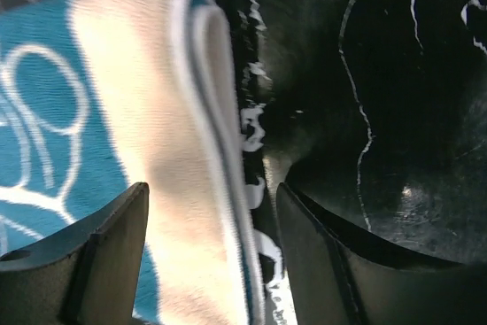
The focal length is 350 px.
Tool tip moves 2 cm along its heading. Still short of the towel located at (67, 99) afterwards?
Yes.
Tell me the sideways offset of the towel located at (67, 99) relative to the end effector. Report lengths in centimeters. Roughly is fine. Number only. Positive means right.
-7
